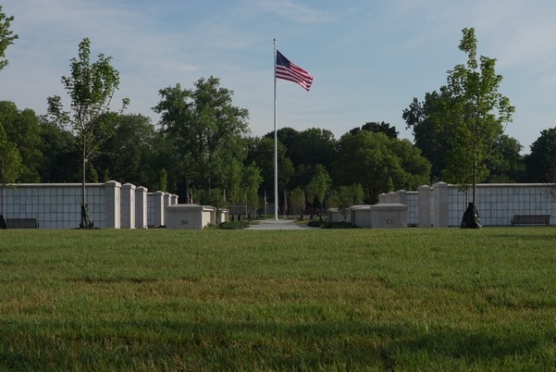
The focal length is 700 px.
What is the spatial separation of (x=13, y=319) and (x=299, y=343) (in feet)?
7.41

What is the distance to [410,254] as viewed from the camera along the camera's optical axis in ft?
35.3

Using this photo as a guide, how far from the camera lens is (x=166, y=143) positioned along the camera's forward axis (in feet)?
202

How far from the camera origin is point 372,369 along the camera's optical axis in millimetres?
3699

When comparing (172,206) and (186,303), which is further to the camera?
(172,206)

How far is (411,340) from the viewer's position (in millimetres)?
4410

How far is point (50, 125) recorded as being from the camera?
31.9 metres

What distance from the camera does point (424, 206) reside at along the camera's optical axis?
37.4m

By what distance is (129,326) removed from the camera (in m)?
4.86

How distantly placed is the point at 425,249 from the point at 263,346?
8.03m

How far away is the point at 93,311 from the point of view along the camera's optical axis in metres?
5.52

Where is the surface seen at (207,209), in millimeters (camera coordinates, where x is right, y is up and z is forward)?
(-3719, -1246, 36891)

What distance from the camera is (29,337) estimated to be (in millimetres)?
4505

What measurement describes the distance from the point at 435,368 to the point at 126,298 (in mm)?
3385

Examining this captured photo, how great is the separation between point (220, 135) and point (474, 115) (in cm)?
3323

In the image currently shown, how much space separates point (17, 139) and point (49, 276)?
66.9 metres

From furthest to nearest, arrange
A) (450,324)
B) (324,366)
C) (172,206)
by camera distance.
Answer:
(172,206)
(450,324)
(324,366)

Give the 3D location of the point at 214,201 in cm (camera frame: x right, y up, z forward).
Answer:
(-468, -112, 5112)

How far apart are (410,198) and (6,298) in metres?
35.3

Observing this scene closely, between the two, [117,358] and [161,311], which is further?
[161,311]

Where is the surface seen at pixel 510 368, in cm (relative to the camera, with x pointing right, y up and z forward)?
(122, -96, 371)

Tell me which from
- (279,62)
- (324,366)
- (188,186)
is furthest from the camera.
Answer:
(188,186)

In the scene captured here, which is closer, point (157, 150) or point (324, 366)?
point (324, 366)
